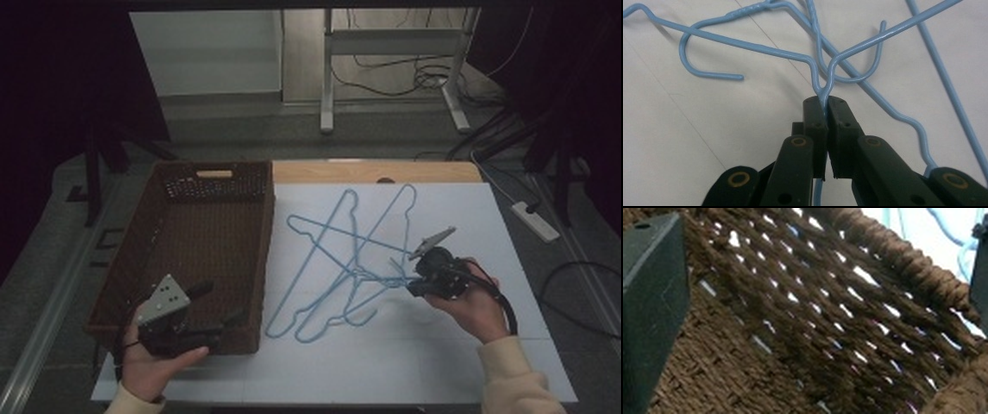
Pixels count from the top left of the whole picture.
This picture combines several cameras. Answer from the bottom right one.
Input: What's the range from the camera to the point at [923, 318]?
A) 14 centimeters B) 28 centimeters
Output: A)
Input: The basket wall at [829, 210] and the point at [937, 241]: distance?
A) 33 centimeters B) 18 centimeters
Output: B)
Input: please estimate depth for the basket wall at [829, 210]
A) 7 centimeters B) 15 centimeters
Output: B)
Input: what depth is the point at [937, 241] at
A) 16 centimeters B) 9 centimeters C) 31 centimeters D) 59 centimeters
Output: C)
